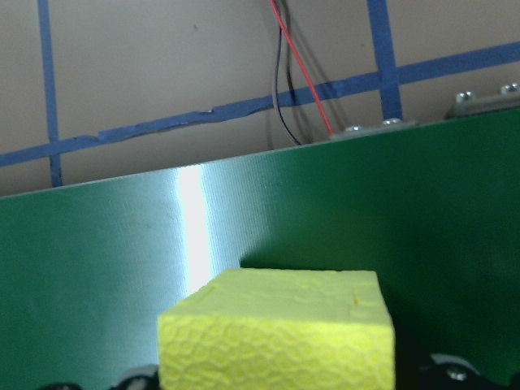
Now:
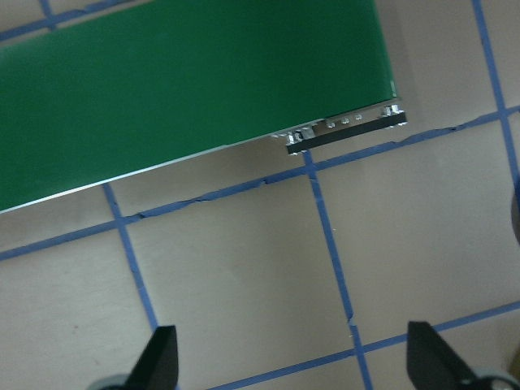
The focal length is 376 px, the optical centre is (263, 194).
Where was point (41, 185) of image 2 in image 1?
out of view
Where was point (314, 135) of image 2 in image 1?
out of view
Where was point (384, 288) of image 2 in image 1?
out of view
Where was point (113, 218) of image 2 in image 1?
out of view
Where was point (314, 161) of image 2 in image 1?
out of view
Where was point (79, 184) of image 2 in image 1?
out of view
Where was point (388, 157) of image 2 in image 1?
out of view
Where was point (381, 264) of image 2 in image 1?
out of view
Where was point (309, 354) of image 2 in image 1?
out of view
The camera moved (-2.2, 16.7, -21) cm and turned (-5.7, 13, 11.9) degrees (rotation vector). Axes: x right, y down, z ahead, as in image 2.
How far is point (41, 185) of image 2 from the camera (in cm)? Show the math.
Same point in image 1: out of view, so can't triangulate
Depth: about 37.5 cm
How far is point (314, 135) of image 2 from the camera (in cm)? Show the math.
Same point in image 1: out of view, so can't triangulate
Depth: about 40.5 cm
